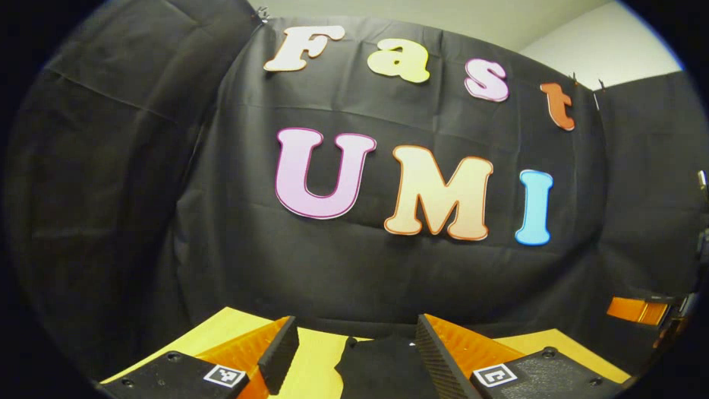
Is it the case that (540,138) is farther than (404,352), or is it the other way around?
(540,138)

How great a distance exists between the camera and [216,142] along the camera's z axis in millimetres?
736

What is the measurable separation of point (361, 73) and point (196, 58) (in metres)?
0.604

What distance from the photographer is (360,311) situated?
68.1 centimetres

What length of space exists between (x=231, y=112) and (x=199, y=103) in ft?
0.441

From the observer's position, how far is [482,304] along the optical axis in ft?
2.115

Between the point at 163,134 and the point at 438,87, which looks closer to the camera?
the point at 163,134

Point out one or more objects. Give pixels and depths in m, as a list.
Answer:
- black garment [382, 381]: 0.340 m

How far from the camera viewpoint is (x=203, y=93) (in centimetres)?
66.7

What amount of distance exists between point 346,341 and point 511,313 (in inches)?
22.52

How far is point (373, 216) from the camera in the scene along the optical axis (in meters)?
0.678

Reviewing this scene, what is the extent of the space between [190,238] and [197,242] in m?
0.032

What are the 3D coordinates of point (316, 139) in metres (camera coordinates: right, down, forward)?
(-0.120, -0.212, 0.721)

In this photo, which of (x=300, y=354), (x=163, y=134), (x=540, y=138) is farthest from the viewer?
(x=540, y=138)

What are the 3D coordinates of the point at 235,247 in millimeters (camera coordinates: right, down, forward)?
(-392, 177, 709)

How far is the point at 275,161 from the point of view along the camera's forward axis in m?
0.721

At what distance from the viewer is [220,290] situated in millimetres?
714

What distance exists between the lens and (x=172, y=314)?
0.606 meters
